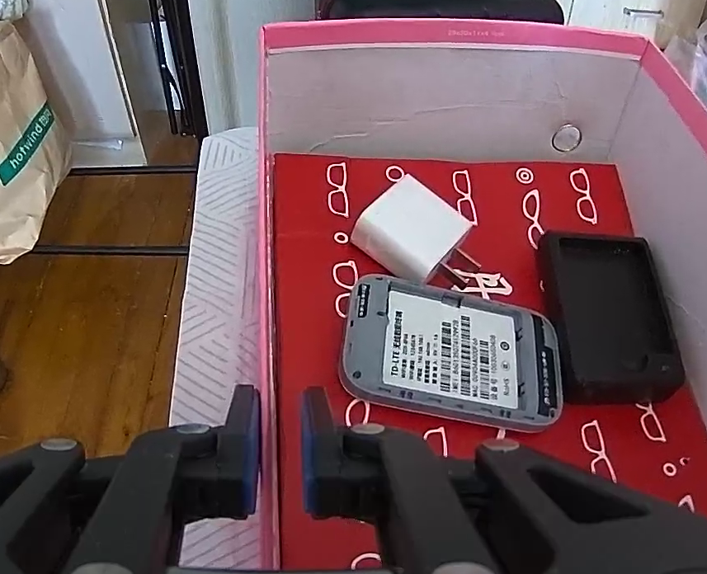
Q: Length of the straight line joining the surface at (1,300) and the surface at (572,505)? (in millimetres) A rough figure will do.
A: 1258mm
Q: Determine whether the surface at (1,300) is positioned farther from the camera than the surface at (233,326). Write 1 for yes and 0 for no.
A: 1
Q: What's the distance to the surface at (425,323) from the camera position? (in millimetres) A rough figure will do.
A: 266mm
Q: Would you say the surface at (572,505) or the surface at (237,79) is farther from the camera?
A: the surface at (237,79)
